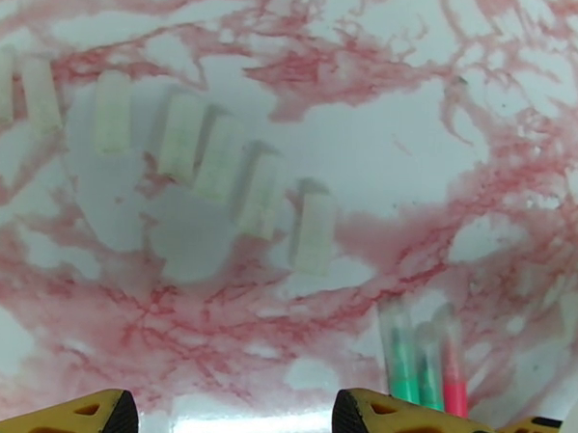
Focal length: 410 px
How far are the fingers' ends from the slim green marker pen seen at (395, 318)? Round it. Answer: Distance is 13 centimetres.
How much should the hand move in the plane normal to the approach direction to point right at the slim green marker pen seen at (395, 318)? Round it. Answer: Move 8 centimetres to the right and 5 centimetres down.
